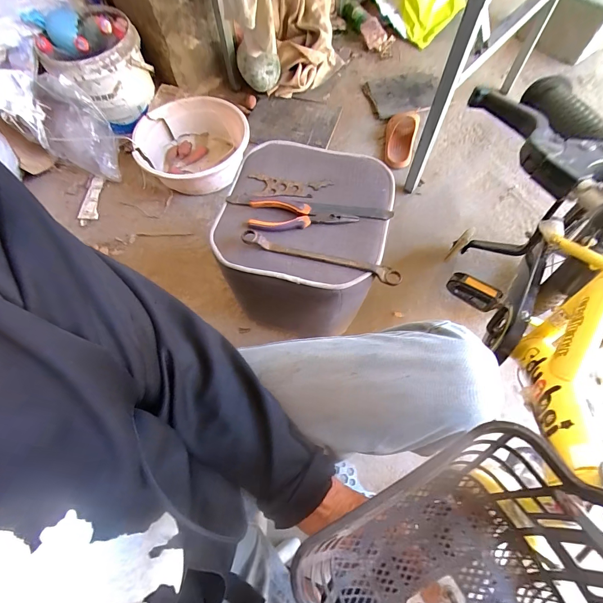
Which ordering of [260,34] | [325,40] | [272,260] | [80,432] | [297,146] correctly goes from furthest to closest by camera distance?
1. [325,40]
2. [260,34]
3. [297,146]
4. [272,260]
5. [80,432]

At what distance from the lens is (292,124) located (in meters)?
1.022

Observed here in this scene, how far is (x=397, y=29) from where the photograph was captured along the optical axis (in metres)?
0.984

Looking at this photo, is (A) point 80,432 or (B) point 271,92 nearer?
(A) point 80,432

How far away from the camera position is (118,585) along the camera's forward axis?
19.7cm

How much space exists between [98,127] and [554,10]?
1.234 metres

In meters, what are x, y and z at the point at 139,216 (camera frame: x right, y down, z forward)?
(-0.469, -0.246, 0.921)

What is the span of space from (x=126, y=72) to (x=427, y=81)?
2.939ft

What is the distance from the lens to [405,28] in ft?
3.231

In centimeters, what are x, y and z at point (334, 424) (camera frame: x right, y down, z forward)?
(3.6, 13.2, 34.1)

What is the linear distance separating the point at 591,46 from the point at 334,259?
1.209 meters

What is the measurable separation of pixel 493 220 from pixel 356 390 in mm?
819

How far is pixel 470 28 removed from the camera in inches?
21.37

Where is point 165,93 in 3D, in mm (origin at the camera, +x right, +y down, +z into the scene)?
(-413, -634, 965)

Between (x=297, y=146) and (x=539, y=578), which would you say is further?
(x=297, y=146)

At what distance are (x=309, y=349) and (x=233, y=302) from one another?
0.508 m

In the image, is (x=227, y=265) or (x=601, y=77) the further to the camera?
(x=601, y=77)

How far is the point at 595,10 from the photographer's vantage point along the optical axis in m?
0.876

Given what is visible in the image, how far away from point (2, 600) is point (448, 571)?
0.324m

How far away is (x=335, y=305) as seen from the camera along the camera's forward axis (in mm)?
562

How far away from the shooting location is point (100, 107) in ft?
2.770

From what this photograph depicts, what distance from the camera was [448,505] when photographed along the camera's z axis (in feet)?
1.012

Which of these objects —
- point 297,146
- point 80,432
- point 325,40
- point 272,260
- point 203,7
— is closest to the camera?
point 80,432
